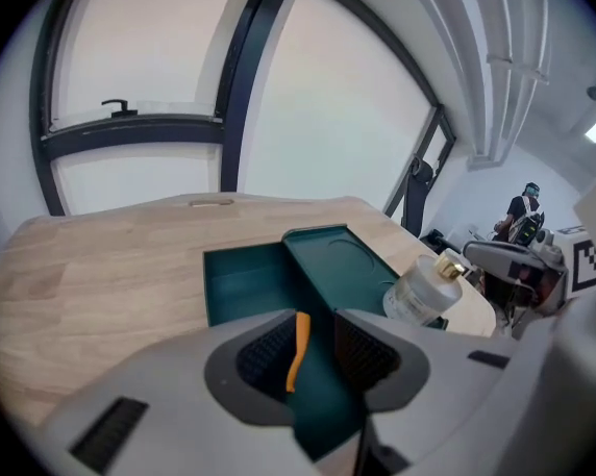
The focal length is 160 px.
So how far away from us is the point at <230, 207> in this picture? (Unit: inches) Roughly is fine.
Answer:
15 inches.
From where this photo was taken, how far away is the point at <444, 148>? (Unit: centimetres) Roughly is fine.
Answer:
149 centimetres.
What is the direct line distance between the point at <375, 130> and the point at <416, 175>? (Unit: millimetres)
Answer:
428 millimetres.
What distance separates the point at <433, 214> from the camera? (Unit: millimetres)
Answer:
1995 millimetres.
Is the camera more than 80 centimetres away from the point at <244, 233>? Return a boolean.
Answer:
False
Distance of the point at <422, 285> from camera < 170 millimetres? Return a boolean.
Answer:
True
